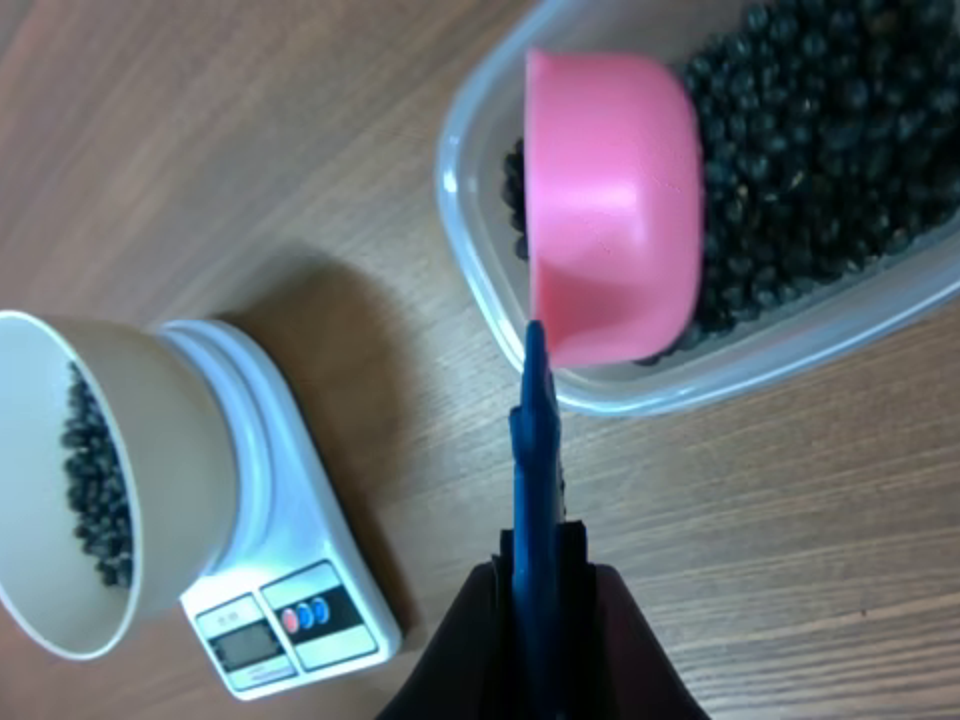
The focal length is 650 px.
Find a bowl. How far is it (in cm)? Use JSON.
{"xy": [21, 349], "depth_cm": 32.3}
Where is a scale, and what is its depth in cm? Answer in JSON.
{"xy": [287, 611], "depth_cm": 35.5}
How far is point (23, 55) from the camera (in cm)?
44.1
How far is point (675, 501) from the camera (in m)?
0.260
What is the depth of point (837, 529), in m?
0.232
